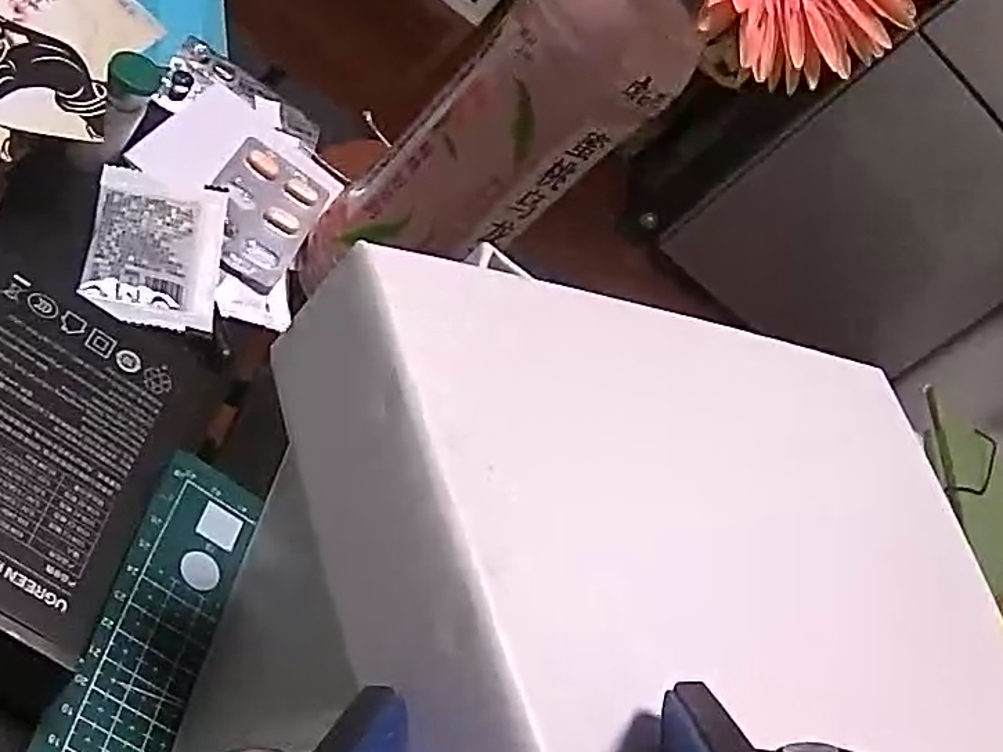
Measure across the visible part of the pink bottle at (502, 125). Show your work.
Actual span ≈ 5.5 cm
Edges: (455, 80), (570, 188)
Span in the image = √((570 − 455)² + (188 − 80)²) = 158 px
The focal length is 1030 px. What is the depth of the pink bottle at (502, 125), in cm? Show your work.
Distance = focal length × actual span ÷ span in the image = 1030 × 5.5 ÷ 158 = 35.9 cm
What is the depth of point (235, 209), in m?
0.380
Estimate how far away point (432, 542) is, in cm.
15.8
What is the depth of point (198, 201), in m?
0.362
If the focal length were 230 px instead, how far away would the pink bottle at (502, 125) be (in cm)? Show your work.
Distance = focal length × actual span ÷ span in the image = 230 × 5.5 ÷ 158 = 8.0 cm
